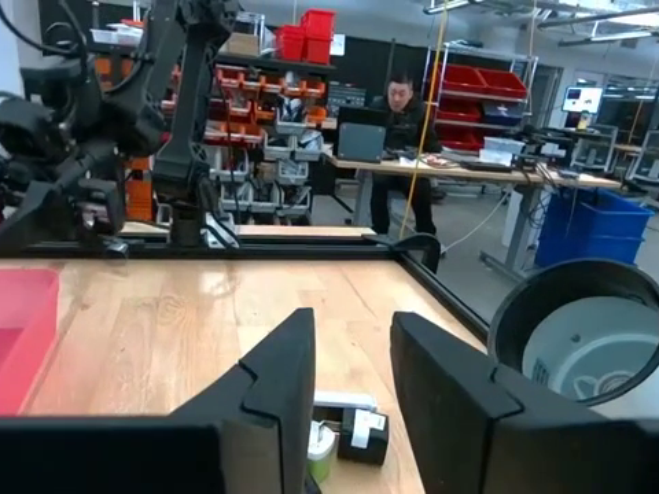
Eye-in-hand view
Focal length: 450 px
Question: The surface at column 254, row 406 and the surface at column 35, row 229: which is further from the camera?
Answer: The surface at column 35, row 229 is the farther one.

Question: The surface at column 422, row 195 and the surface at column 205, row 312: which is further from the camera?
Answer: The surface at column 422, row 195 is the farther one.

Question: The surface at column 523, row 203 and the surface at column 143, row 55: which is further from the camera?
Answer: The surface at column 523, row 203 is the farther one.

